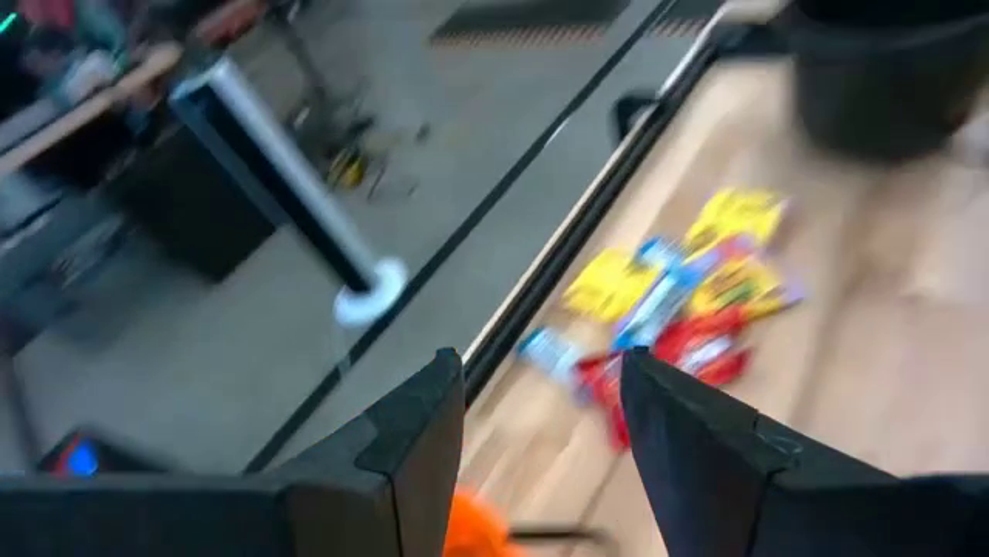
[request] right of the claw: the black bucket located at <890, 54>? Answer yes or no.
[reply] Yes.
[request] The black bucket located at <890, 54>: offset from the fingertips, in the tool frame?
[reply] 284 millimeters to the right, 90 millimeters up, 314 millimeters forward.
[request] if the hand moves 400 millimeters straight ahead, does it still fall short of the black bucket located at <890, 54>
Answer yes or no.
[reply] No.
